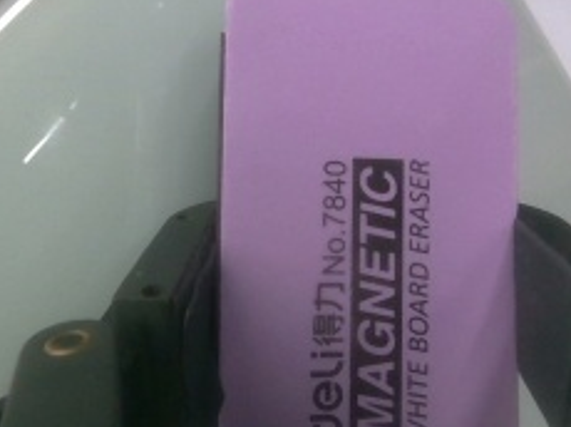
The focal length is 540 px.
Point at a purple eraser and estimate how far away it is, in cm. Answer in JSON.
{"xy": [368, 179], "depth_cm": 8.0}
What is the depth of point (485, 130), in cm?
8.3
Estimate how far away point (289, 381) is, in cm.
7.7
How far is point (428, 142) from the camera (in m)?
0.082
